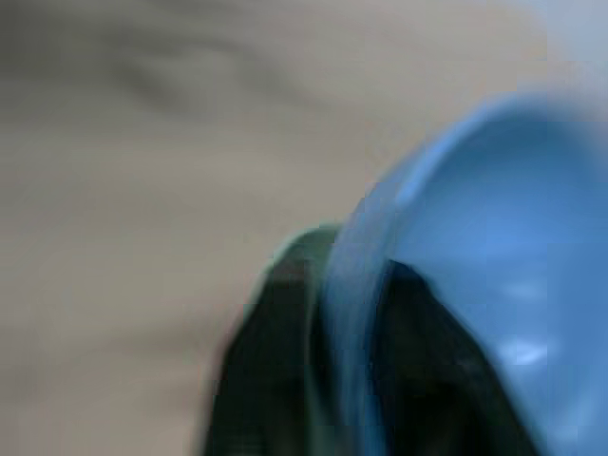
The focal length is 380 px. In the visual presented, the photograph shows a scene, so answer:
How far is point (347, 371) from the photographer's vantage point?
0.065 metres

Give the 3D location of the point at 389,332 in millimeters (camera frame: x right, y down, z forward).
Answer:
(16, 18, 65)

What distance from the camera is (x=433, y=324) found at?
6.6cm

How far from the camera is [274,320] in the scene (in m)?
0.068

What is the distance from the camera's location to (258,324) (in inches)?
2.66

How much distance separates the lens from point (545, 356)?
142 mm

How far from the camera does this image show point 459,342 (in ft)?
0.208

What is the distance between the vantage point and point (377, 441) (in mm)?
61

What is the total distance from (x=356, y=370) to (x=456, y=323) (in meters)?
0.020

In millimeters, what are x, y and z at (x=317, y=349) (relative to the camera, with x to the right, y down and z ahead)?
(4, 23, 72)

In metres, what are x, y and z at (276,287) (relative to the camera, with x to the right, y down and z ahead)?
(-0.004, 0.012, 0.074)

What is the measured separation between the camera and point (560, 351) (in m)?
0.141

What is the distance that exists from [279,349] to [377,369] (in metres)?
0.017

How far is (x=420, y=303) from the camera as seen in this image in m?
0.068
